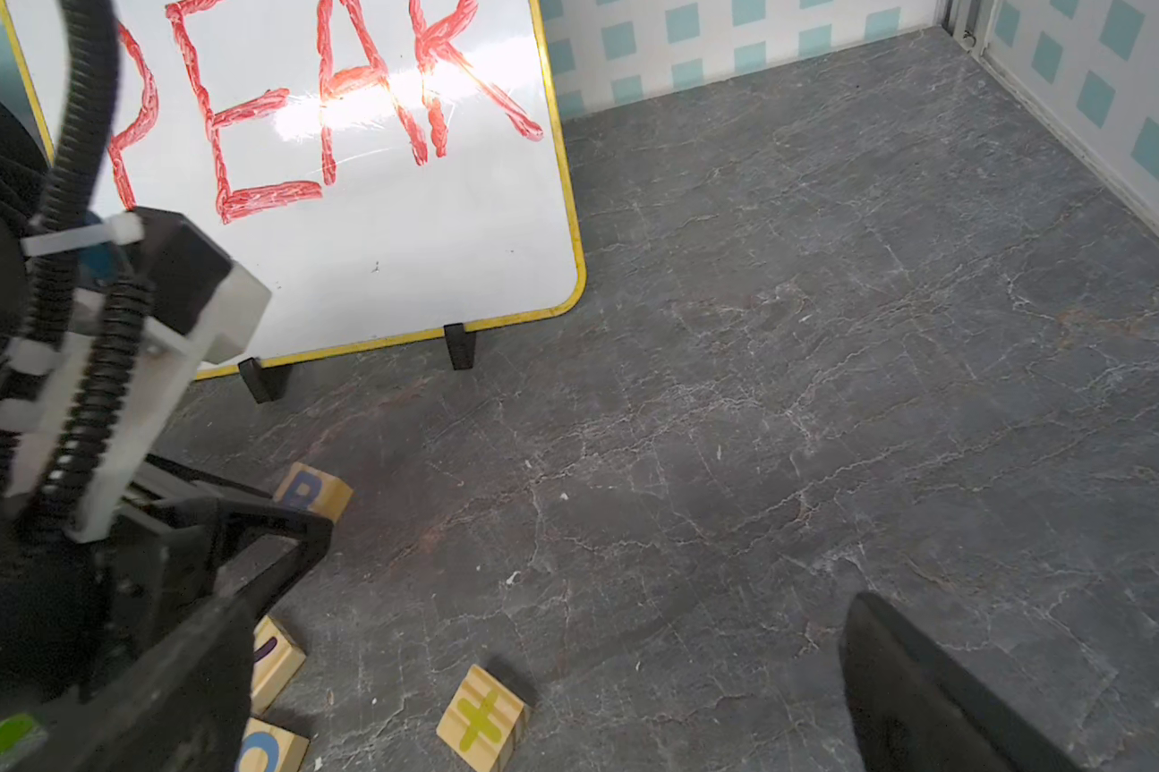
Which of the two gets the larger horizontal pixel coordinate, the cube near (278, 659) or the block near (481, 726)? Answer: the block
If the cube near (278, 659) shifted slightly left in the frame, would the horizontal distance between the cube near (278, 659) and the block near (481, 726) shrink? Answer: no
